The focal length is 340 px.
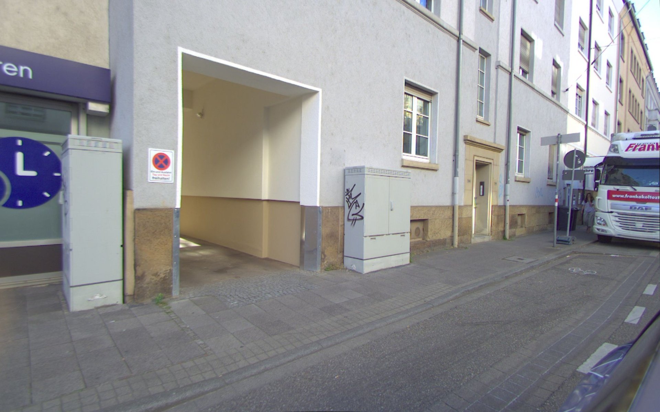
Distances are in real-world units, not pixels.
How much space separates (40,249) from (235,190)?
390cm

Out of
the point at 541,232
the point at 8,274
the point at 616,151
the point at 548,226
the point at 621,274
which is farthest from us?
the point at 548,226

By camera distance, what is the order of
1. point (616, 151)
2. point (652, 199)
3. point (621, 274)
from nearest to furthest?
point (621, 274) → point (652, 199) → point (616, 151)

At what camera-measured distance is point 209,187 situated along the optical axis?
29.8 feet

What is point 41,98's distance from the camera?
459 centimetres

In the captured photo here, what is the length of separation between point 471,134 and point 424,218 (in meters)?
2.93

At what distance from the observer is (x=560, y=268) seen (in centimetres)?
719

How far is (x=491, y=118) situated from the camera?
10.5 metres

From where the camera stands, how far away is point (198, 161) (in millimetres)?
9645

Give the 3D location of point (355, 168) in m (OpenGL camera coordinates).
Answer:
(0.55, 0.59, -6.17)

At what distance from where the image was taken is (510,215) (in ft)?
37.5

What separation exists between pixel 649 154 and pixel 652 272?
569 centimetres

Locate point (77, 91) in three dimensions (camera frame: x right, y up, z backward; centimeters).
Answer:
(-322, 138, -443)

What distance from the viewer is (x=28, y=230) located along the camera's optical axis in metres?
4.59

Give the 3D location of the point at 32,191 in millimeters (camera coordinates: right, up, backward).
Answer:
(-3940, 134, -4589)

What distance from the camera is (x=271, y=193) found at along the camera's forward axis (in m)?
7.09

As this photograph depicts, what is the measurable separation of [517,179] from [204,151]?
414 inches

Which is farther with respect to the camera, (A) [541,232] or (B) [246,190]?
(A) [541,232]

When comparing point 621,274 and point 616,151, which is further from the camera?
point 616,151

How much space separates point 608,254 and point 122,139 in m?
11.3

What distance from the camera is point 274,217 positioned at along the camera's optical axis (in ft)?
23.5

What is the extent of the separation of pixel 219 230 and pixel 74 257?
5.08 m

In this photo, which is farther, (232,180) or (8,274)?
(232,180)
